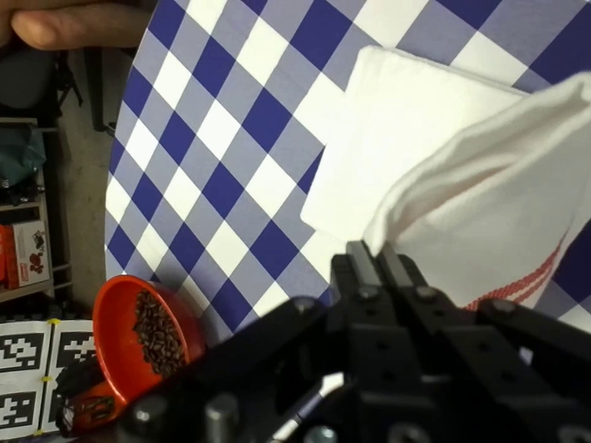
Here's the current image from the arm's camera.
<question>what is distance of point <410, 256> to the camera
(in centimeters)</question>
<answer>16.3 cm</answer>
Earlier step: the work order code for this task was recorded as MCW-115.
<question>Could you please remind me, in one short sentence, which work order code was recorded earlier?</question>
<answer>The recorded work order code was MCW-115.</answer>
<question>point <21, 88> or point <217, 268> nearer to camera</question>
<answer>point <217, 268></answer>
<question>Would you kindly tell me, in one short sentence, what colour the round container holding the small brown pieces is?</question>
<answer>The container is red-orange.</answer>
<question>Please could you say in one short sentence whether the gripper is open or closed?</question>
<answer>The gripper is closed.</answer>
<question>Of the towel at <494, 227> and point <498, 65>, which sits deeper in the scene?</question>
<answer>point <498, 65></answer>
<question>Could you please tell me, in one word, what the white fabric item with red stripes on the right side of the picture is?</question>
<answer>Towel</answer>
